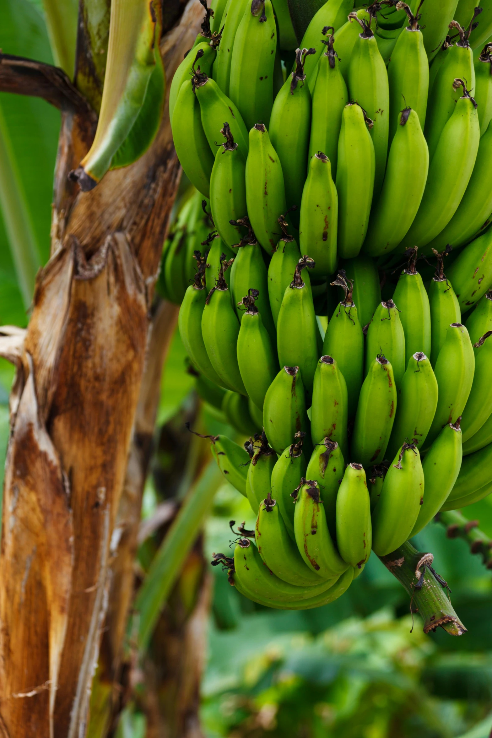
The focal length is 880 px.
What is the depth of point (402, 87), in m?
0.74
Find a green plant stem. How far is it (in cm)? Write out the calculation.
Location: (173, 553)
Edge pixels: (139, 648), (214, 462)
Apparent size = √((214 - 139)² + (648 - 462)²) = 201 px
Physical size ≈ 32.8 cm
Depth = focal length · physical size / apparent size = 880 · 32.8 / 201 = 143.6 cm
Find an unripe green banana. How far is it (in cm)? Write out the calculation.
Location: (372, 94)
Edge pixels: (354, 13), (378, 196)
Apparent size = √((378 - 354)² + (196 - 13)²) = 185 px
Physical size ≈ 15.3 cm
Depth = focal length · physical size / apparent size = 880 · 15.3 / 185 = 72.8 cm
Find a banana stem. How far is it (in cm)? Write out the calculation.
Location: (423, 589)
Edge pixels: (397, 548), (454, 635)
Apparent size = √((454 - 397)² + (635 - 548)²) = 104 px
Physical size ≈ 8.2 cm
Depth = focal length · physical size / apparent size = 880 · 8.2 / 104 = 69.4 cm
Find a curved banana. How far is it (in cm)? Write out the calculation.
Location: (354, 181)
Edge pixels: (351, 257), (385, 70)
Apparent size = √((385 - 351)² + (257 - 70)²) = 190 px
Physical size ≈ 15.8 cm
Depth = focal length · physical size / apparent size = 880 · 15.8 / 190 = 73.2 cm
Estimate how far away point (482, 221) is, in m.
0.78
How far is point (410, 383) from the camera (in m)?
0.72
